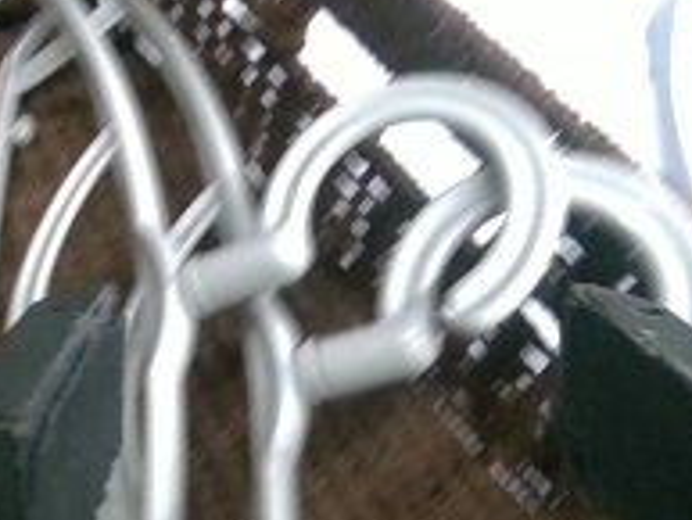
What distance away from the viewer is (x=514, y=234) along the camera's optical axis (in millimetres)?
157

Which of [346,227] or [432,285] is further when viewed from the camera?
[346,227]

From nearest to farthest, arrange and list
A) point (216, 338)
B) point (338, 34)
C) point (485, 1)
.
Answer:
1. point (338, 34)
2. point (216, 338)
3. point (485, 1)

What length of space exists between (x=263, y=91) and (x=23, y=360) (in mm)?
180

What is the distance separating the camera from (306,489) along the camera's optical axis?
22.2 centimetres

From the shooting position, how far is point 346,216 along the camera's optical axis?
9.50 inches

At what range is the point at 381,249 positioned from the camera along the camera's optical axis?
0.237 m

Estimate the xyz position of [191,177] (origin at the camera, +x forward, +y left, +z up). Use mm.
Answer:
(264, 53, 28)

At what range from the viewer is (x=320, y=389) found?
0.165 meters

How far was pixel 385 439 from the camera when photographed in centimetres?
23.6

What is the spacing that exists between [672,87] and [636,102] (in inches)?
1.03

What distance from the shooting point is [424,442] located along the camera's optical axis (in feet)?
0.784

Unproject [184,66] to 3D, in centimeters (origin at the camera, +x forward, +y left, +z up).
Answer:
(22.7, 4.8, 5.7)

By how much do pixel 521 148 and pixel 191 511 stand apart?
0.131 meters

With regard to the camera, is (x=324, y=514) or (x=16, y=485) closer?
(x=16, y=485)

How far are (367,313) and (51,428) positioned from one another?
185 mm

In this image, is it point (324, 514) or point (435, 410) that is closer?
point (324, 514)

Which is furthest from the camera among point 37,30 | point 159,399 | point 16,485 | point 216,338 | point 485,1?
point 485,1

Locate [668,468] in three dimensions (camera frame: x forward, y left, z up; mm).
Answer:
(81, -33, -21)

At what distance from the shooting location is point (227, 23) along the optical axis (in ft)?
0.794

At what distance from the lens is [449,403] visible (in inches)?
9.60

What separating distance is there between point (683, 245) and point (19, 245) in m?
0.189
